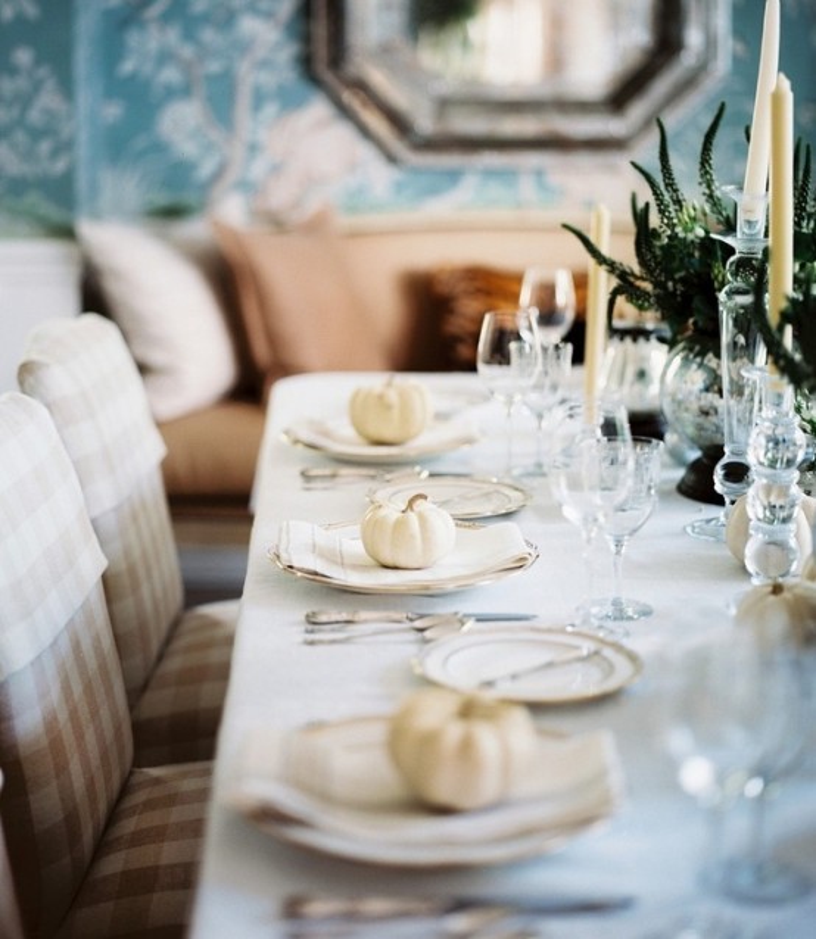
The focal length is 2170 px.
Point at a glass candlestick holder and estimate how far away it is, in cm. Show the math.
Pixel: (737, 356)
Endpoints: (722, 539), (751, 197)
Size in the image = √((751 − 722)² + (539 − 197)²) = 343 px
True size ≈ 35.4 cm
Distance = focal length × true size / size in the image = 2170 × 35.4 / 343 = 224.0 cm
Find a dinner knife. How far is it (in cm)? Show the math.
Pixel: (445, 905)
Endpoints: (283, 908), (634, 899)
Size in the image = √((634 − 283)² + (908 − 899)²) = 351 px
True size ≈ 22.9 cm
Distance = focal length × true size / size in the image = 2170 × 22.9 / 351 = 141.6 cm
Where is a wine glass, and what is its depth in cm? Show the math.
Pixel: (735, 746)
Endpoints: (732, 626), (744, 899)
Size in the image = √((744 − 732)² + (899 − 626)²) = 273 px
True size ≈ 17.7 cm
Distance = focal length × true size / size in the image = 2170 × 17.7 / 273 = 140.7 cm
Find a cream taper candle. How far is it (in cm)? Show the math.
Pixel: (779, 200)
Endpoints: (776, 324), (782, 77)
Size in the image = √((782 − 776)² + (324 − 77)²) = 247 px
True size ≈ 22.8 cm
Distance = focal length × true size / size in the image = 2170 × 22.8 / 247 = 200.3 cm
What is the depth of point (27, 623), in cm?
205.4
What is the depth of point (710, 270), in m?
2.475
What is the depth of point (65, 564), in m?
2.222
